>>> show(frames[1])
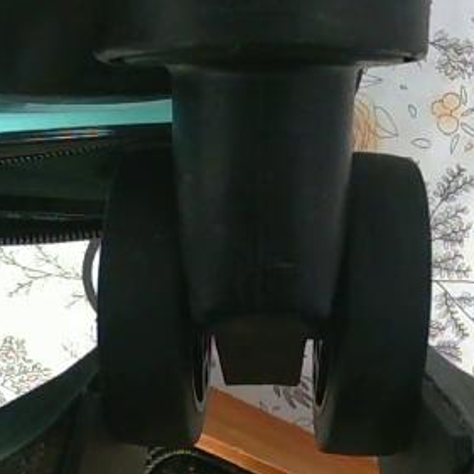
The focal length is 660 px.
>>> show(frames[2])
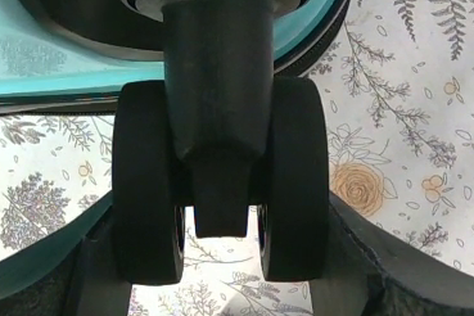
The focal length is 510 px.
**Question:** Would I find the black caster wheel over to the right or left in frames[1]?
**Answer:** right

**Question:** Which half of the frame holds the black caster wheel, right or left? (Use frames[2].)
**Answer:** left

